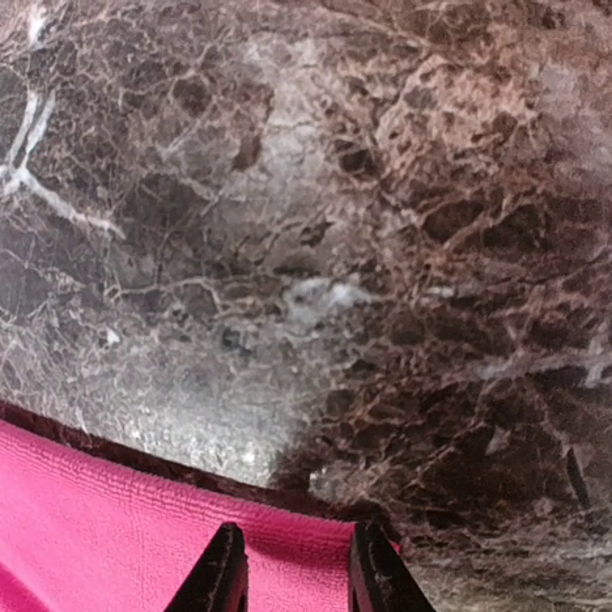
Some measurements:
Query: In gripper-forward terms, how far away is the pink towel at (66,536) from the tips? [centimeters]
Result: around 2.0 cm
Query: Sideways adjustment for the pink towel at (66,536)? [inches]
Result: 3.2 in left
